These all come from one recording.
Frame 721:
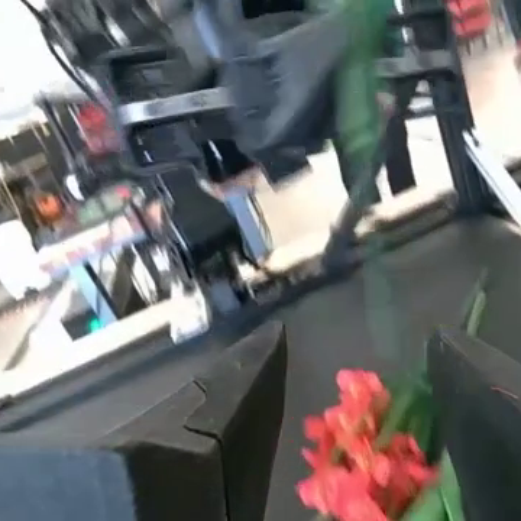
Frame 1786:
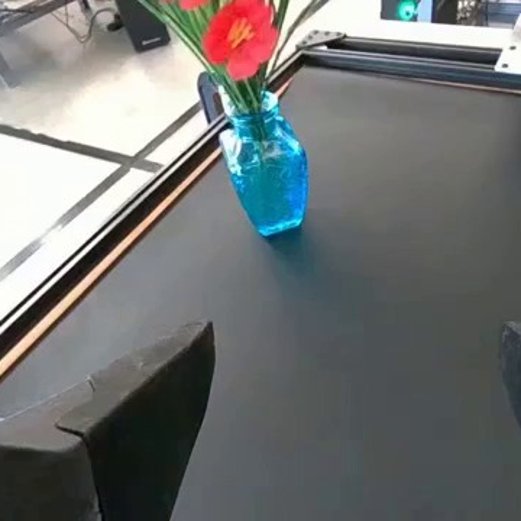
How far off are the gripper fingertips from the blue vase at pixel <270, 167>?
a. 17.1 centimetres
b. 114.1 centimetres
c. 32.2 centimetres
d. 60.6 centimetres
c.
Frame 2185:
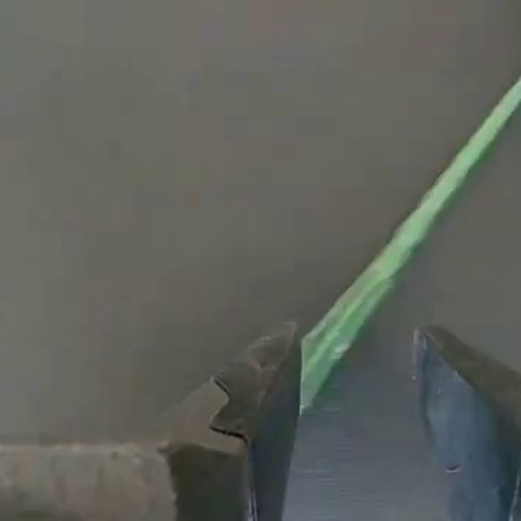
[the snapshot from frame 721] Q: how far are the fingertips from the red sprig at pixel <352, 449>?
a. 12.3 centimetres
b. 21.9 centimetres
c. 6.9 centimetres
b.
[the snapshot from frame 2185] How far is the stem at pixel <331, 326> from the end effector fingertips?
1.9 centimetres
